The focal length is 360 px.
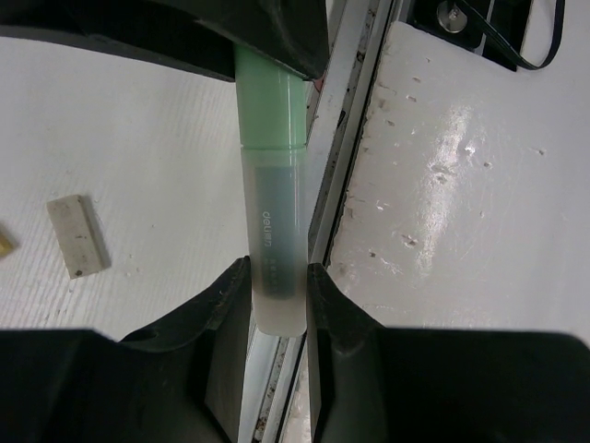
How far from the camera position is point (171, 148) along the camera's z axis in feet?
0.861

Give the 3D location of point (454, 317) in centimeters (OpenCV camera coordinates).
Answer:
(14.0, 7.7, 30.6)

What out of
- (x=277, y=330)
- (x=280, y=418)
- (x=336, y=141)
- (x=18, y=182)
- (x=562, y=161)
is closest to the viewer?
(x=277, y=330)

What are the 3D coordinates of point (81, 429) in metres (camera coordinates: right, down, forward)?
(-0.021, 0.020, 0.036)

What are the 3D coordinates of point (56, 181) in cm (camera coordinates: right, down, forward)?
(-16.1, -3.1, 24.5)

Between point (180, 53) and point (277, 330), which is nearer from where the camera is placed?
point (180, 53)

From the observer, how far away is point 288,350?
0.286 meters

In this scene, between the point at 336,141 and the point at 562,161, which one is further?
the point at 562,161

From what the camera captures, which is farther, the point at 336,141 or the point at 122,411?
the point at 336,141

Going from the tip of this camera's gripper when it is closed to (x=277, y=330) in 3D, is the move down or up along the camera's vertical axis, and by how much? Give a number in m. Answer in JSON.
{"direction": "down", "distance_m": 0.026}

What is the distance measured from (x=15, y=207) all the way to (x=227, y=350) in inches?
8.98

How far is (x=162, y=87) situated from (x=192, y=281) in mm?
143

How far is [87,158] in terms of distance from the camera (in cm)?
25.0

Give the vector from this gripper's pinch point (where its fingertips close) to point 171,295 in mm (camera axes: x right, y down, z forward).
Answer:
(-81, 32, 109)

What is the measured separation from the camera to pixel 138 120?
0.846ft

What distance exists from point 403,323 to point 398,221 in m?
0.084

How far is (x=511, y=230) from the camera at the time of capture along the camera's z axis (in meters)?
0.322

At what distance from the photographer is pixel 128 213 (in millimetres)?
254

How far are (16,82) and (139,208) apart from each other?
0.116 metres

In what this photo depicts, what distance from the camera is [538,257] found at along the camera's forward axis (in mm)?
327

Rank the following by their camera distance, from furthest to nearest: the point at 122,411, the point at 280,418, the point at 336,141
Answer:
the point at 336,141, the point at 280,418, the point at 122,411

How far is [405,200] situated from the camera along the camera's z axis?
29.9 cm

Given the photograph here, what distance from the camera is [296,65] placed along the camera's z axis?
10.1 cm

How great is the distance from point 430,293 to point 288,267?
0.689ft

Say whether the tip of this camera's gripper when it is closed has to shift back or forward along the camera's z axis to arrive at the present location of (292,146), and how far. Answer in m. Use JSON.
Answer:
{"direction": "back", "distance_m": 0.031}

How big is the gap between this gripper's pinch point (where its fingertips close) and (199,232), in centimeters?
13.1

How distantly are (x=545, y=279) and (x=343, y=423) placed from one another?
1.146ft
